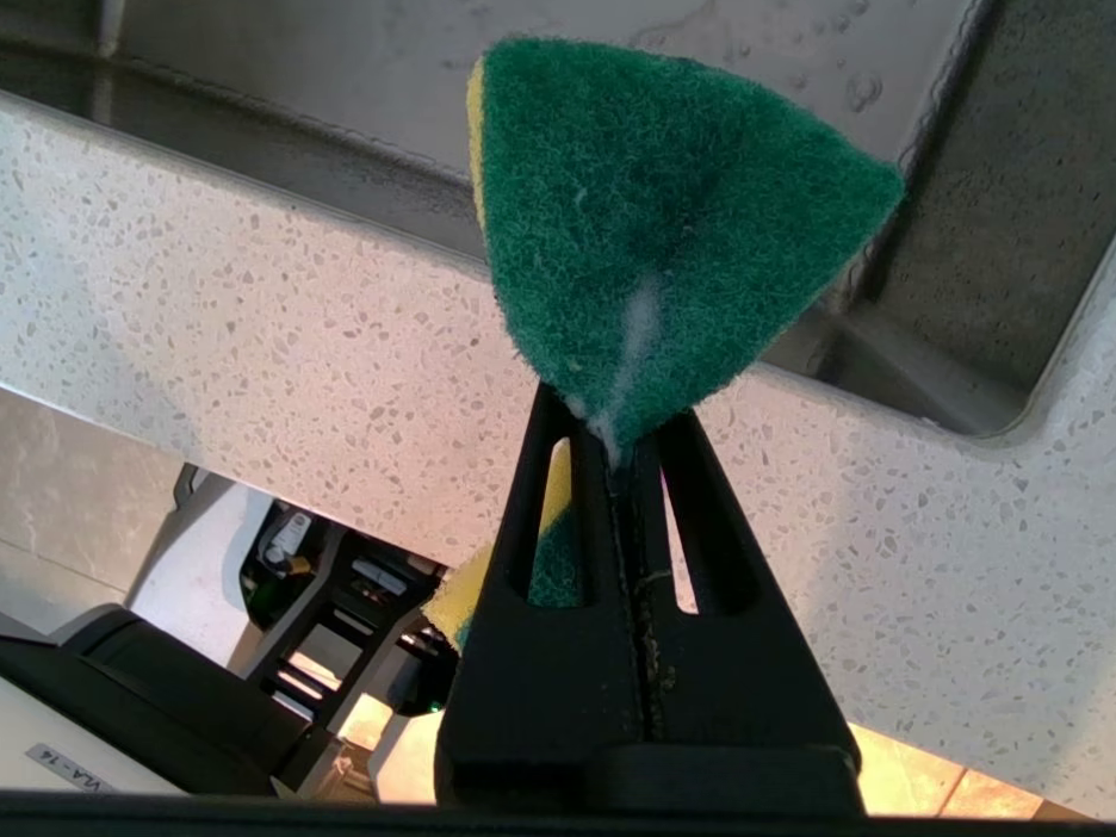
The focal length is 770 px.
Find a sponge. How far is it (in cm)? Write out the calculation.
Pixel: (657, 235)
Opposite edges: (521, 37), (773, 340)
Span in the image = sqrt((773 - 521)^2 + (340 - 37)^2) = 394 px
Real span ≈ 5.0 cm
Distance = focal length * real span / span in the image = 770 * 5.0 / 394 = 9.8 cm
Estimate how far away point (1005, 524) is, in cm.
23.6
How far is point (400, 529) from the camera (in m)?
0.271
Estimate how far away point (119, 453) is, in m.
1.326
